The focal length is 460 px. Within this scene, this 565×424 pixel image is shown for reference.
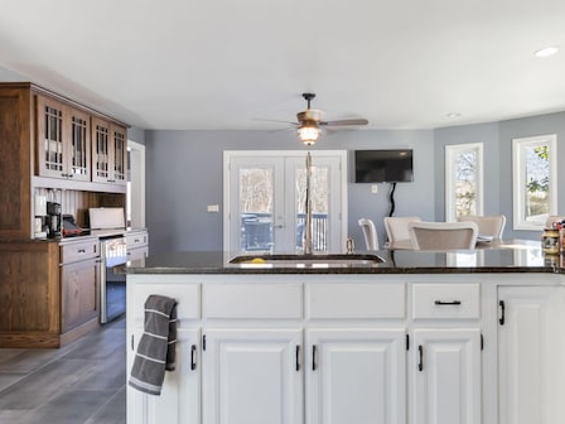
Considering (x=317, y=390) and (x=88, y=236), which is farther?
(x=88, y=236)

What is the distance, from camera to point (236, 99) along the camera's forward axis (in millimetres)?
5204

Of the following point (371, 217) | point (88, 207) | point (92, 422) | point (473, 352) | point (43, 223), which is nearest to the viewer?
point (473, 352)

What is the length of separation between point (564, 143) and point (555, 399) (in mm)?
5000

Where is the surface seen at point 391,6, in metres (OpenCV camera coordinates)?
(0.69, -1.28, 2.90)

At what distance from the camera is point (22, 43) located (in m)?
3.55

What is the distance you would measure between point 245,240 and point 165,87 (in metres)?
3.00

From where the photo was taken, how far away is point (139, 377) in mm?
1810

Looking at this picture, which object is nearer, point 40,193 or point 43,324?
point 43,324

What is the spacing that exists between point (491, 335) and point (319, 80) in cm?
321

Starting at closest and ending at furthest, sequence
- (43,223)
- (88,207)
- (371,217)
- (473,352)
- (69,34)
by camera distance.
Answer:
(473,352)
(69,34)
(43,223)
(88,207)
(371,217)

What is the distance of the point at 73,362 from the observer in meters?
3.48

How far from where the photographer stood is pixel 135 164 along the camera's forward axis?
7051 millimetres

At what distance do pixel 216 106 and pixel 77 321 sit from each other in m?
2.85

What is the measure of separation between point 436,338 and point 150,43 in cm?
296

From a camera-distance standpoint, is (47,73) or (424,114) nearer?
(47,73)

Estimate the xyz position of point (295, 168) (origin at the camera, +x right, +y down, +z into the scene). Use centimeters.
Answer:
(21, -67, 712)

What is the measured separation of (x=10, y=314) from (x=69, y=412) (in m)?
1.66

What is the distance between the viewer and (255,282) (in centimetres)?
187

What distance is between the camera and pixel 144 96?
5134mm

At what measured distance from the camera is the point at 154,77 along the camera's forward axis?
443 cm

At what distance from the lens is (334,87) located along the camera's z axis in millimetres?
4700

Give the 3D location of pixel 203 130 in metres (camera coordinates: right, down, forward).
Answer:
(-1.20, -1.24, 7.18)
